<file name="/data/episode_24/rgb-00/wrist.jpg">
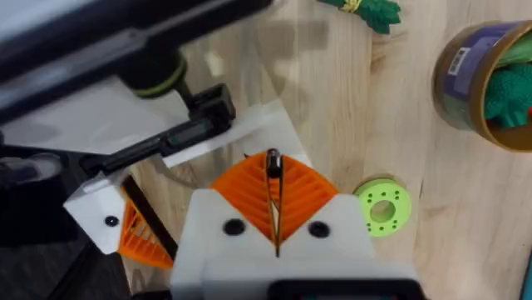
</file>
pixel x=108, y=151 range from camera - 184 millimetres
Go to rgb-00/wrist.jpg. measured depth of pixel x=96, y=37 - 66 millimetres
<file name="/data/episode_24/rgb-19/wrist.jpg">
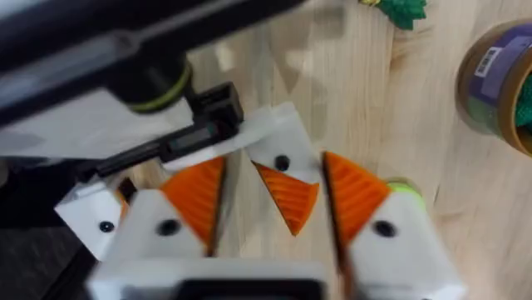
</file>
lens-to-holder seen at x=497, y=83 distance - 294 millimetres
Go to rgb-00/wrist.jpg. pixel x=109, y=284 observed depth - 1581 millimetres
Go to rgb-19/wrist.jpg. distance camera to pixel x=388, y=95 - 369 millimetres
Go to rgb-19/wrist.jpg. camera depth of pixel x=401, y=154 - 399 millimetres
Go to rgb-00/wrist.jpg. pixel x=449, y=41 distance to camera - 378 millimetres
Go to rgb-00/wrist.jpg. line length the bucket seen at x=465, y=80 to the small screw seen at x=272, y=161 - 263 millimetres
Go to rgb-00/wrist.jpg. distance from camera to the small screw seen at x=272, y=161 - 184 millimetres
